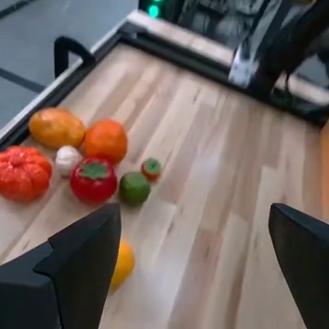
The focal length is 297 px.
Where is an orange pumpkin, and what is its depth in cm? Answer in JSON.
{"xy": [20, 172], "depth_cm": 39.2}
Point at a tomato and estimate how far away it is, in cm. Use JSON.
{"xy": [94, 178], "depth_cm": 40.7}
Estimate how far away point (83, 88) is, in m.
0.598
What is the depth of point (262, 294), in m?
0.433
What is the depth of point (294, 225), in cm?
8.8
